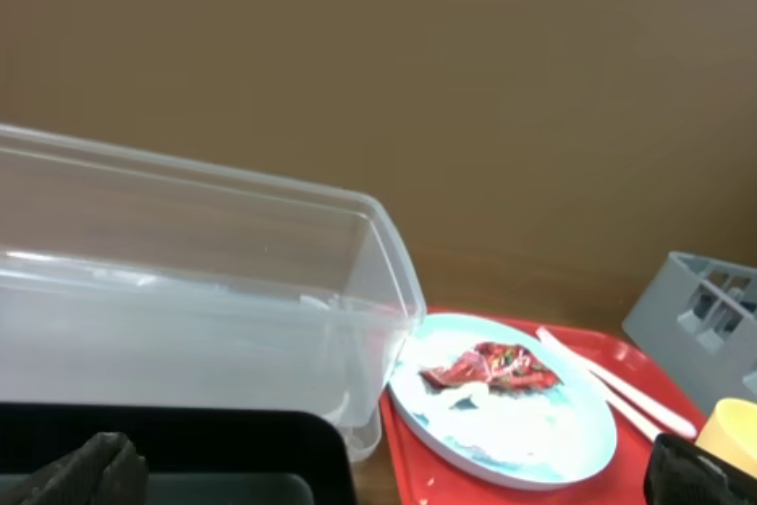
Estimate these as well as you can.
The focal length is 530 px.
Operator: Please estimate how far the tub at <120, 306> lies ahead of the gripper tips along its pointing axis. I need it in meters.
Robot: About 0.146 m
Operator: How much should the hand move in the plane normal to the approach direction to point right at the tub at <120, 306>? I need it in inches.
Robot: 5.1 in left and 2.0 in down
